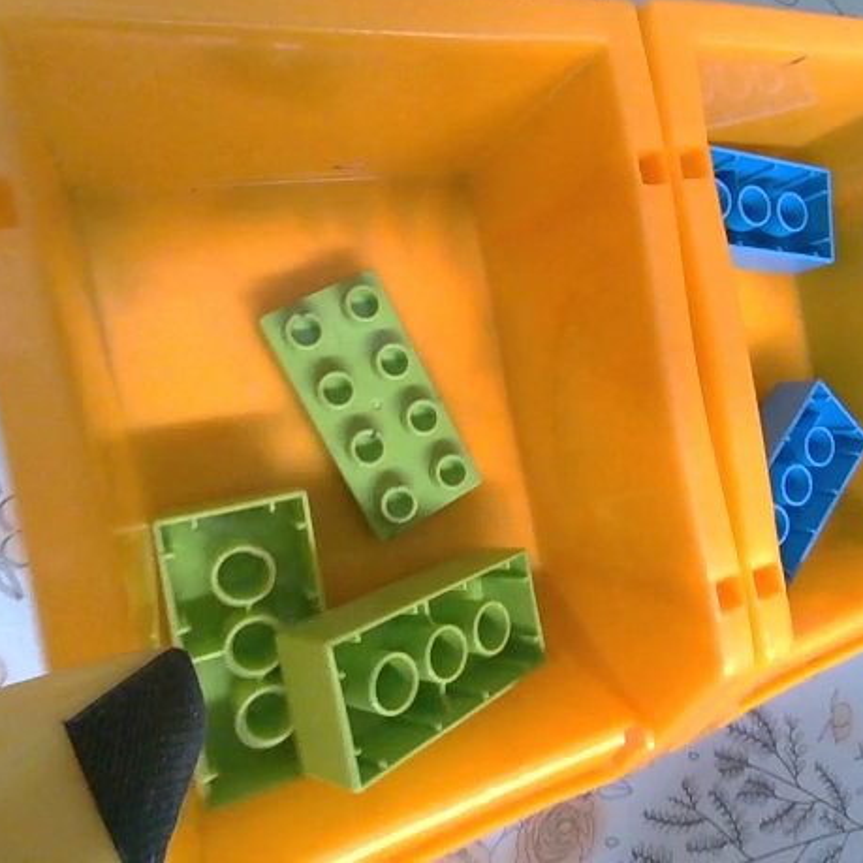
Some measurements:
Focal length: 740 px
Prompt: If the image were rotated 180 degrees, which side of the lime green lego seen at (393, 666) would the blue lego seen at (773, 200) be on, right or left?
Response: Left.

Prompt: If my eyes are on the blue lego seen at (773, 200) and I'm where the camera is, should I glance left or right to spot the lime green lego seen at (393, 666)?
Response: Left.

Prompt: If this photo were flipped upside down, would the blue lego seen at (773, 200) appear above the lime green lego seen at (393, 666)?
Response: No.

